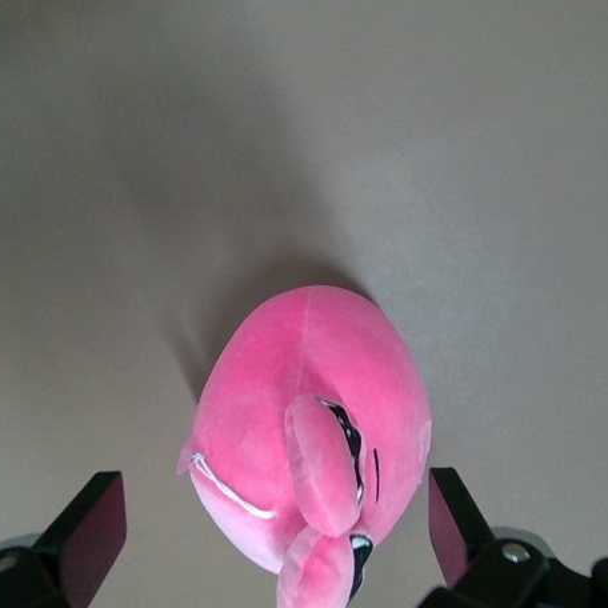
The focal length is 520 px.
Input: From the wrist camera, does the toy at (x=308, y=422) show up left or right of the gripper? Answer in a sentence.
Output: The answer is right.
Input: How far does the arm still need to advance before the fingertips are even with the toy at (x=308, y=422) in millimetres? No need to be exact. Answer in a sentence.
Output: That'd be 66mm.
